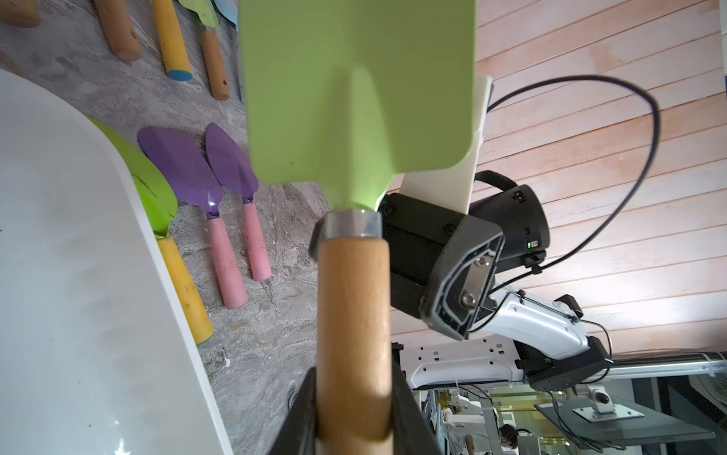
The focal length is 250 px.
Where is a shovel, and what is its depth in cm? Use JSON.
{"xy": [170, 149], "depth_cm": 26.3}
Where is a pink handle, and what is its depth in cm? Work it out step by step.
Location: (223, 254)
Opposite edges: (215, 218), (237, 307)
Apparent size = √((237 − 215)² + (307 − 218)²) = 92 px
True size ≈ 9.9 cm
Distance from the camera = focal length × true size ÷ apparent size = 250 × 9.9 ÷ 92 = 26.9 cm
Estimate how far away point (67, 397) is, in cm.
16.6
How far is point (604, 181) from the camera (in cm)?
61.1
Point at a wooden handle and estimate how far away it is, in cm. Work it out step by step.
Location: (337, 389)
Opposite edges: (317, 347), (390, 346)
Apparent size = √((390 − 317)² + (347 − 346)²) = 73 px
True size ≈ 2.0 cm
Distance from the camera = focal length × true size ÷ apparent size = 250 × 2.0 ÷ 73 = 6.8 cm
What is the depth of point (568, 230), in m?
0.651
